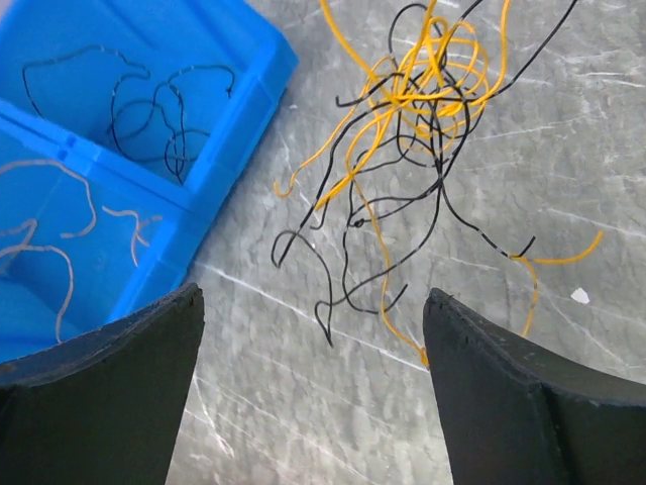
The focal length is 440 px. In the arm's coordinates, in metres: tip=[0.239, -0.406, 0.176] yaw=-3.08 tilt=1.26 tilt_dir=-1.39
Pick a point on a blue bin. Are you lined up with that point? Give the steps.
Blue bin: at (78, 65)
Spot straight below the gripper: (409, 349)
Error right in the picture ≈ -0.294 m
Error up in the picture ≈ 0.273 m
Picture right, in the arm's axes = (cos(yaw), sin(yaw)) = (cos(-3.08), sin(-3.08)) = (-0.998, -0.062)
Picture up, in the arm's axes = (-sin(yaw), cos(yaw)) = (0.062, -0.998)
Move = error right × picture right + error up × picture up = -0.294 × (-0.998, -0.062) + 0.273 × (0.062, -0.998) = (0.310, -0.254) m
Goal = tip + move = (0.239, -0.406) + (0.310, -0.254) = (0.549, -0.660) m
Distance to move = √(0.310² + (-0.254)²) = 0.401 m
Lined up (within 0.02 m)? 0.401 ≥ 0.02, so no
